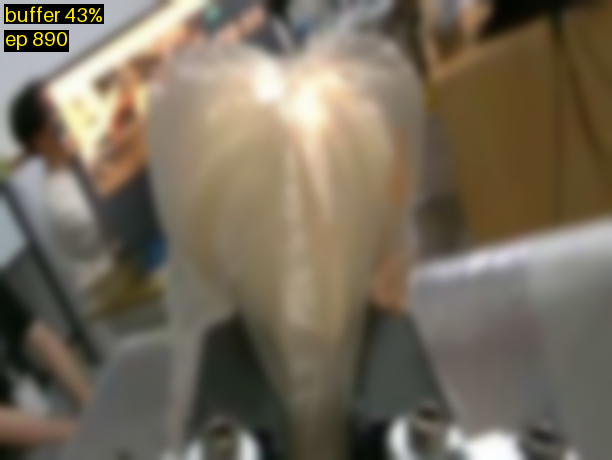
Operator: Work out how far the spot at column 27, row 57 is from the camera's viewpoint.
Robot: Approximately 8.4 ft.
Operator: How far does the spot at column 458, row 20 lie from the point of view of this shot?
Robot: Approximately 4.7 ft.
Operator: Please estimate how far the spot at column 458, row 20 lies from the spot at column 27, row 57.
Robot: Approximately 6.8 ft.
